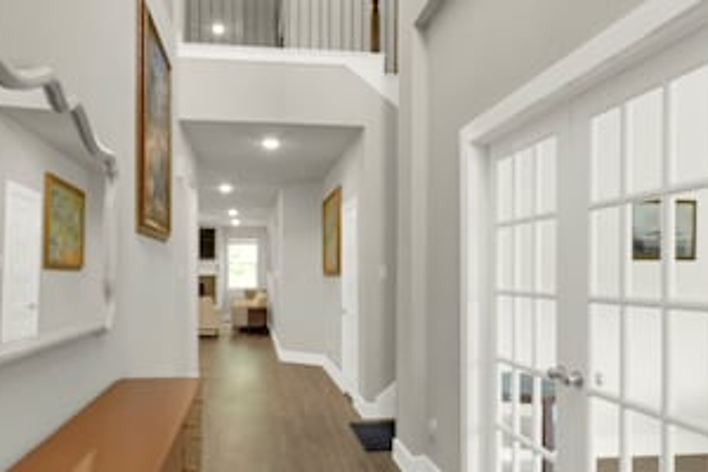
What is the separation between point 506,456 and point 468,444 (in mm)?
203

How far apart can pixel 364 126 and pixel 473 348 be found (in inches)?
111

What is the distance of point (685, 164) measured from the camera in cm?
173

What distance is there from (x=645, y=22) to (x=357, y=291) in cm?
406

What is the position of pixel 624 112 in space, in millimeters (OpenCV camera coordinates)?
(875, -392, 1994)

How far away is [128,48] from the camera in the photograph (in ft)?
9.07

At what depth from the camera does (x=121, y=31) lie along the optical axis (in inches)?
104

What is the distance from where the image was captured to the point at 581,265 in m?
2.15

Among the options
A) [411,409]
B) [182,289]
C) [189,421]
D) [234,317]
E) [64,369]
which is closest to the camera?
[64,369]

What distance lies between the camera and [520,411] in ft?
8.70

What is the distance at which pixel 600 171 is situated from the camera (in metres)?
2.11

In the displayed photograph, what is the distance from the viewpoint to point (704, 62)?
1.68 m

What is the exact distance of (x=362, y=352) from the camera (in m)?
5.32

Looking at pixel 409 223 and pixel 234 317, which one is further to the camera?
pixel 234 317

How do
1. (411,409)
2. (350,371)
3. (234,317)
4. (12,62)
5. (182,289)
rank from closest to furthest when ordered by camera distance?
(12,62)
(411,409)
(182,289)
(350,371)
(234,317)

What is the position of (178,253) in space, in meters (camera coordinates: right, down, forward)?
(-1.37, 0.16, 4.42)

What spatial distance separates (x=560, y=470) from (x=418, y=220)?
1.82 meters

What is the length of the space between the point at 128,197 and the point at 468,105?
5.79ft

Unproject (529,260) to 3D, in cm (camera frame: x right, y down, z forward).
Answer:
(76, 13, 261)

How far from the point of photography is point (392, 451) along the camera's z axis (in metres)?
4.06

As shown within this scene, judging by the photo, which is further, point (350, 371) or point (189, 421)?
point (350, 371)

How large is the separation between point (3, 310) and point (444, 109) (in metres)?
2.64

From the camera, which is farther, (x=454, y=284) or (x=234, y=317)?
(x=234, y=317)
